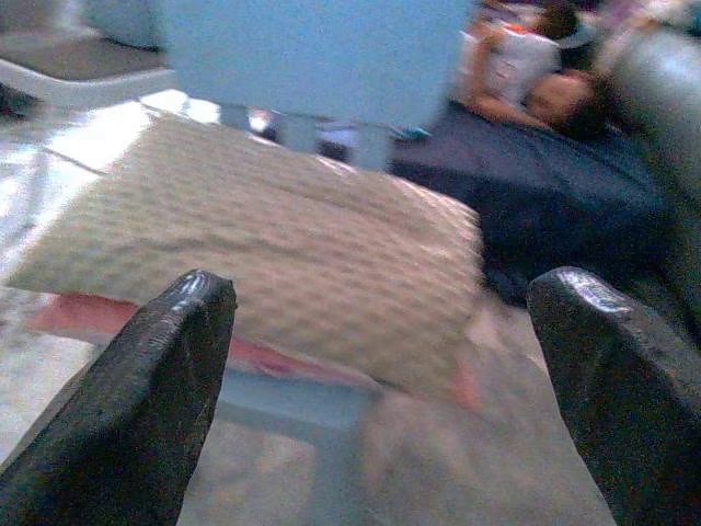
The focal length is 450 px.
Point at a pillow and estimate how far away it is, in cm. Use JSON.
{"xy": [352, 265], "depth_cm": 40.5}
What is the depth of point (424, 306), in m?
0.381
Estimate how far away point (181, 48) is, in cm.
53.5
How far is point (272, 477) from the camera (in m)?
0.684
